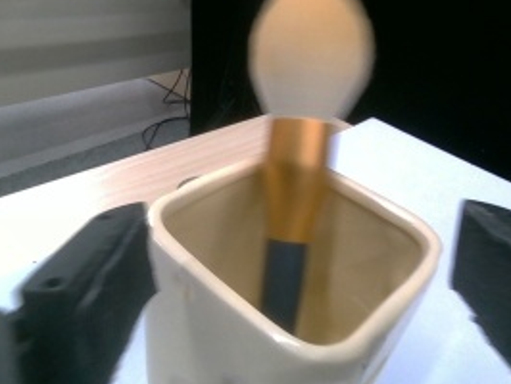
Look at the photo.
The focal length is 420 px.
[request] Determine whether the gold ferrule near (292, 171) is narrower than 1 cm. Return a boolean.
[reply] false
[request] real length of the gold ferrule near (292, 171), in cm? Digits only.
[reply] 4.4
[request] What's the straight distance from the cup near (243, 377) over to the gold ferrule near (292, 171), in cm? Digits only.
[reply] 7.0
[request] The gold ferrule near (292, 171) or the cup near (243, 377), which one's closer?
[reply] cup
